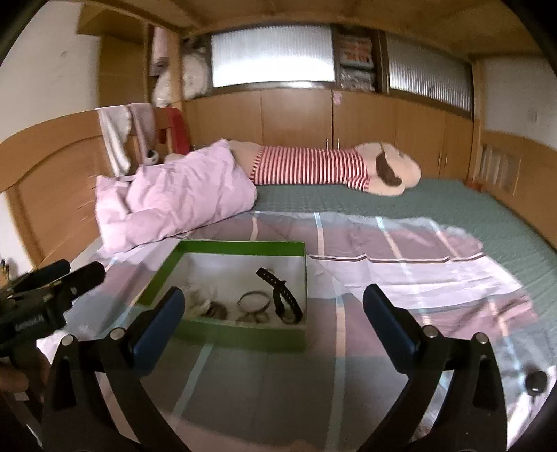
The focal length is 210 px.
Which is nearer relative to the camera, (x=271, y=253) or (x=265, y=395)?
(x=265, y=395)

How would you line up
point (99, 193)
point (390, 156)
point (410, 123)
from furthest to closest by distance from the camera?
point (410, 123) > point (390, 156) > point (99, 193)

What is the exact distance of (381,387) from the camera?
0.681 ft

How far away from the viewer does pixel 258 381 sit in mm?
243

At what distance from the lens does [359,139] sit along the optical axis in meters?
1.053

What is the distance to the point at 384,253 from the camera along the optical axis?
1.576 ft

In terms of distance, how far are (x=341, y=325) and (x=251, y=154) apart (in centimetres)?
82.9

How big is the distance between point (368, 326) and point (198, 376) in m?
0.278

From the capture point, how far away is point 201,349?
0.287 metres

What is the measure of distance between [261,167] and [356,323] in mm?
775

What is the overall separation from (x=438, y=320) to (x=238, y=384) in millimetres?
361

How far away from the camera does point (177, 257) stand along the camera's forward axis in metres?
0.428

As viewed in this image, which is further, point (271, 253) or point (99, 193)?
point (99, 193)

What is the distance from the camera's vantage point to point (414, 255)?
0.459 metres

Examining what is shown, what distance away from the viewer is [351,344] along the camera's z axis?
0.283m

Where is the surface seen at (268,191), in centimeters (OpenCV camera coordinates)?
(-2.8, -14.8, 89.0)

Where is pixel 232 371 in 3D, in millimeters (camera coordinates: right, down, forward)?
(-62, 212, 256)

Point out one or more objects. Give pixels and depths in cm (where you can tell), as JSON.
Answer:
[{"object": "black watch strap", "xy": [280, 291]}, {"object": "silver bangle", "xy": [253, 300]}, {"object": "green mattress", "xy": [487, 222]}, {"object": "striped plush toy", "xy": [331, 170], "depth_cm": 91.0}]
